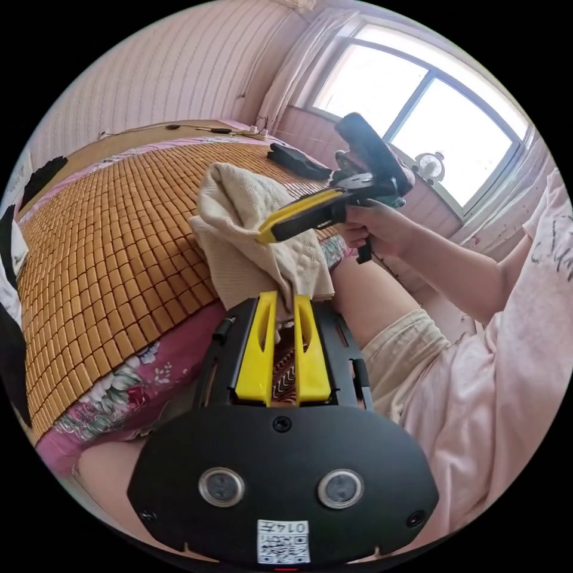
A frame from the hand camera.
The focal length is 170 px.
the spot at pixel column 401, row 296 camera depth = 30.4 centimetres
the spot at pixel column 384, row 285 camera depth = 33.6 centimetres
the spot at pixel column 366, row 288 camera depth = 34.0 centimetres
the spot at pixel column 189, row 305 camera depth = 22.9 centimetres
the spot at pixel column 376, row 359 camera depth = 22.8 centimetres
the spot at pixel column 202, row 275 camera depth = 26.1 centimetres
distance between the spot at pixel column 366, row 288 and the spot at pixel column 376, row 359 = 16.2 centimetres
the spot at pixel column 419, row 316 observed depth = 24.9 centimetres
